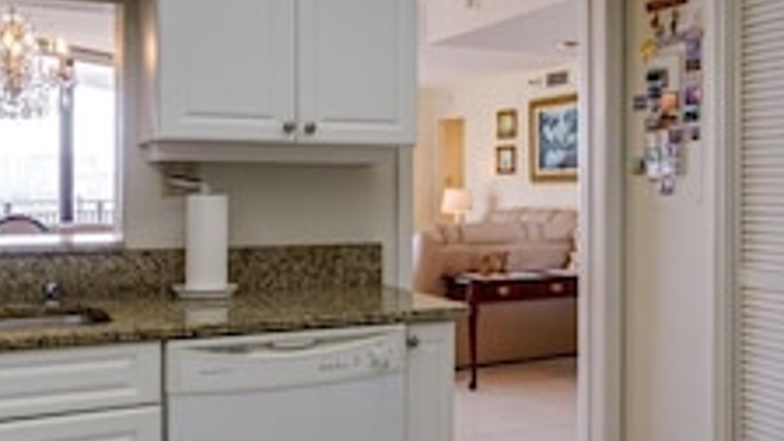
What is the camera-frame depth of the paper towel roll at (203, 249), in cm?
276.2
